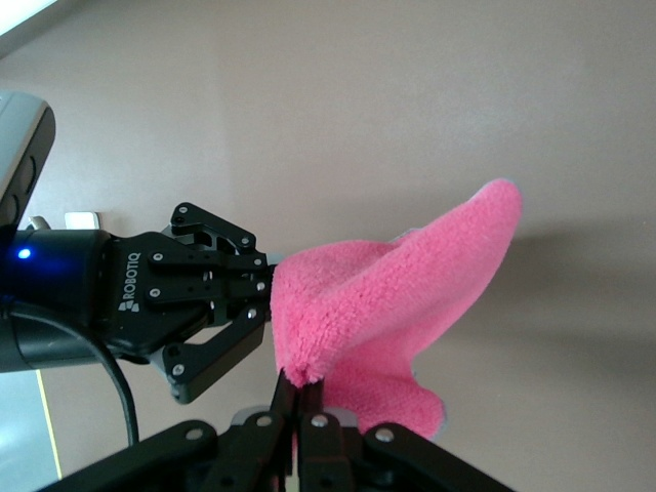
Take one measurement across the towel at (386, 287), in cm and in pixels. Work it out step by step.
Physical span ≈ 8.1 cm
Edges: (295, 254), (460, 315)
Apparent span = √((460 − 295)² + (315 − 254)²) = 176 px
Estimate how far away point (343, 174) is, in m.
0.50
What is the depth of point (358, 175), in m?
0.49
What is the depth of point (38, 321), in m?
0.19
